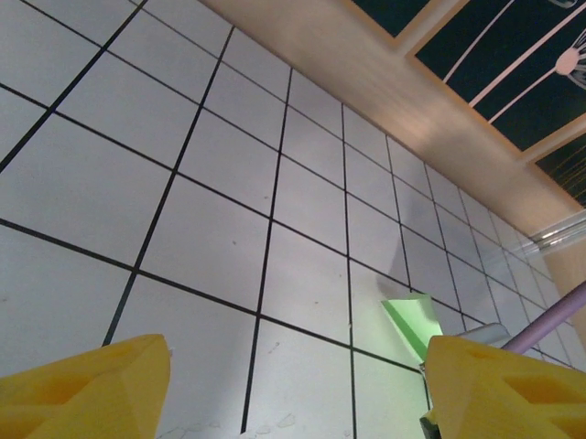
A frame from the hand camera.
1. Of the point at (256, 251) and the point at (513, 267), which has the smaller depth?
The point at (256, 251).
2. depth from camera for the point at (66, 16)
Roughly 32.7 cm.
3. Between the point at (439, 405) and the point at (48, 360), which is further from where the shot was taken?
The point at (48, 360).
